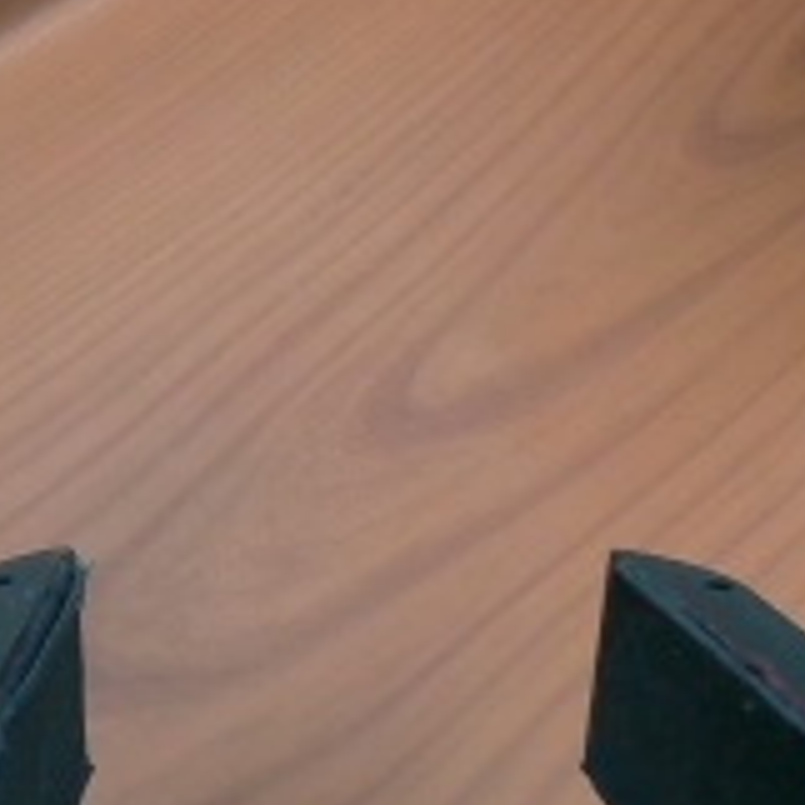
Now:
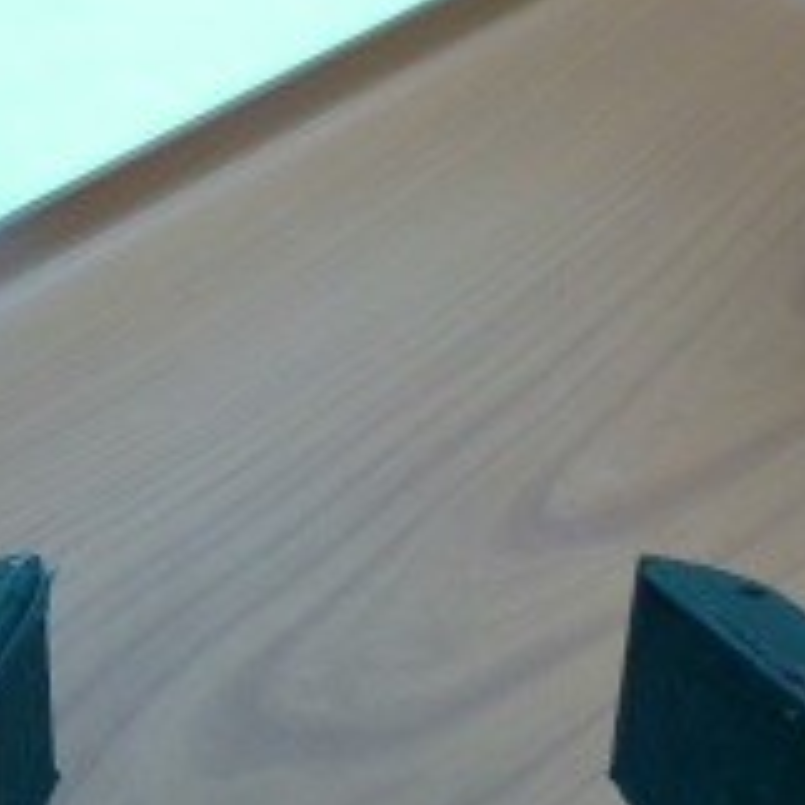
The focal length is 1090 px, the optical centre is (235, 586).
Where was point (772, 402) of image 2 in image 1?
[667, 259]
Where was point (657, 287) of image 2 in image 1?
[535, 136]
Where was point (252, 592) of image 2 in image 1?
[68, 515]
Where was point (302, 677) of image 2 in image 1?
[128, 610]
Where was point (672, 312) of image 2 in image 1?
[552, 163]
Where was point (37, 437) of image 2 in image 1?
out of view
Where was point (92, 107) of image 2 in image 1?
out of view
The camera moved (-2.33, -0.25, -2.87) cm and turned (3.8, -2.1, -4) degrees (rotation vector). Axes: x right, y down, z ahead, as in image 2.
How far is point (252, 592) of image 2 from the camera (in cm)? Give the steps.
In image 1: (68, 515)
Lens distortion: small
With the camera's turn undone = (68, 515) rotated by (-3.8, 2.1, 4) degrees = (112, 578)
Parallax in x = 112 - 252 = -140 px
Pixels from centre = 112 - 235 = -123 px
Depth = (focal length * move right - pixels from centre * move ahead) / parallax = (1090 * (-2.33) - (-123) * (-2.87)) / (-140) = (-2539.7 - 353.01) / (-140) = -2892.71 / (-140) = 20.7 cm
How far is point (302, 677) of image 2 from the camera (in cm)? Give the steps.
In image 1: (128, 610)
Lens distortion: small
With the camera's turn undone = (128, 610) rotated by (-3.8, 2.1, 4) degrees = (164, 676)
Parallax in x = 164 - 302 = -138 px
Pixels from centre = 164 - 235 = -71 px
Depth = (focal length * move right - pixels from centre * move ahead) / parallax = (1090 * (-2.33) - (-71) * (-2.87)) / (-138) = (-2539.7 - 203.77) / (-138) = -2743.47 / (-138) = 19.9 cm
